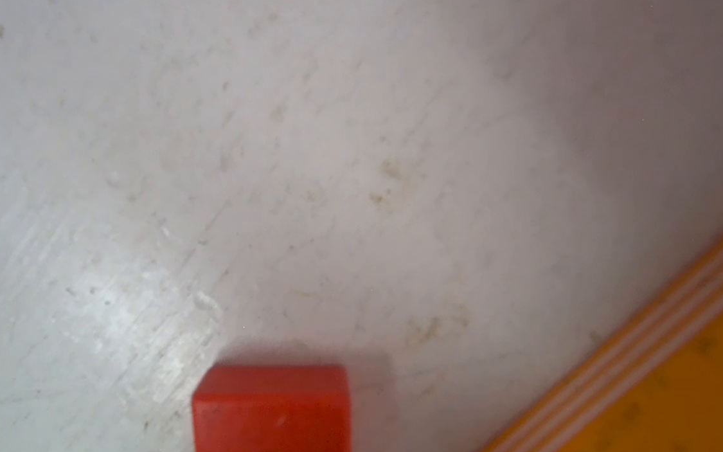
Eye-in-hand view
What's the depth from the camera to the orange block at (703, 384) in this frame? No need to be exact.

Roughly 8 centimetres.

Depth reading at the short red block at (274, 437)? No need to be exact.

Roughly 7 centimetres.

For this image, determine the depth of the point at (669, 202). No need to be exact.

Roughly 9 centimetres.

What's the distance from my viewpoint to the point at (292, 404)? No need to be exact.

Roughly 7 centimetres.

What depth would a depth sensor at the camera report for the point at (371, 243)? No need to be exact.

Roughly 9 centimetres.

